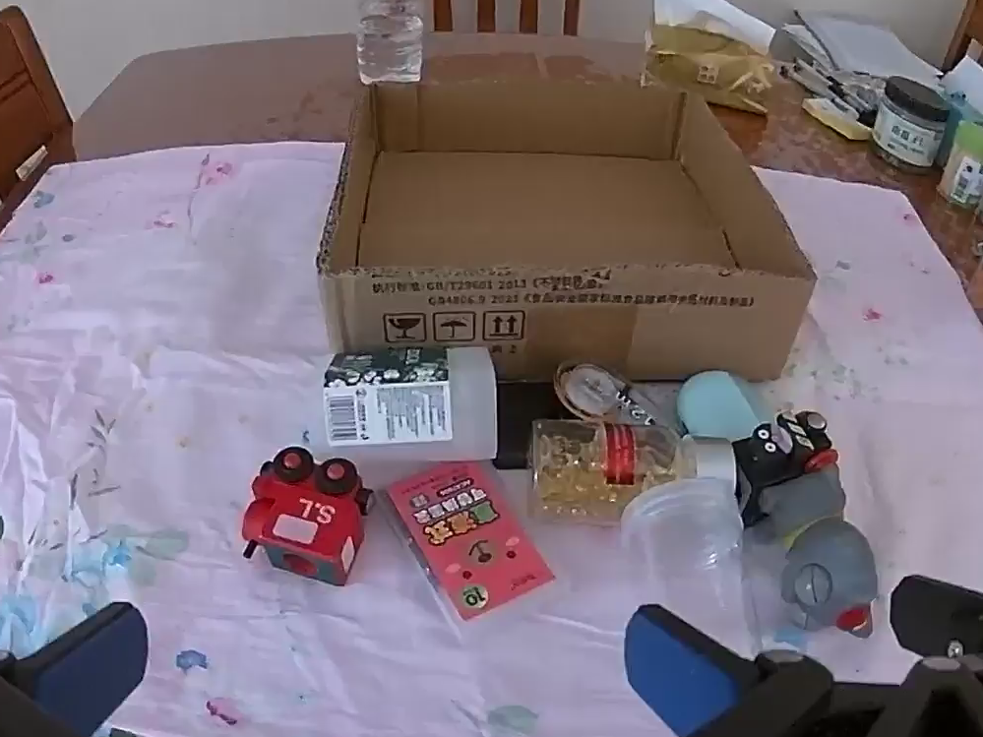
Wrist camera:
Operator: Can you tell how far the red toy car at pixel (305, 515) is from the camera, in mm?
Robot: Its depth is about 305 millimeters.
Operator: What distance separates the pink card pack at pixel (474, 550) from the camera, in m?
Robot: 0.310 meters from the camera.
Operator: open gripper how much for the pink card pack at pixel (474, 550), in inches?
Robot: About 1.9 inches, judging by the image.
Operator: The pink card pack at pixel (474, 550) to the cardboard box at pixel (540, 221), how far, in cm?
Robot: ~25.0 centimeters
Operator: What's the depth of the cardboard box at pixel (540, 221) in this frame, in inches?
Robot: That's 18.1 inches.
